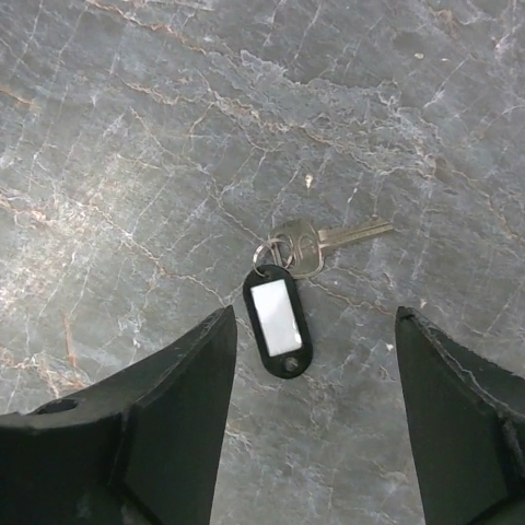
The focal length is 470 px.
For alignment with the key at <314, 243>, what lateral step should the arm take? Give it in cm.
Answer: 0.1 cm left.
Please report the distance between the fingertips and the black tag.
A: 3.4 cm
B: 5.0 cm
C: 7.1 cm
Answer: B: 5.0 cm
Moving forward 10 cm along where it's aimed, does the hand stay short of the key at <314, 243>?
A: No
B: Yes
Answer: A: No
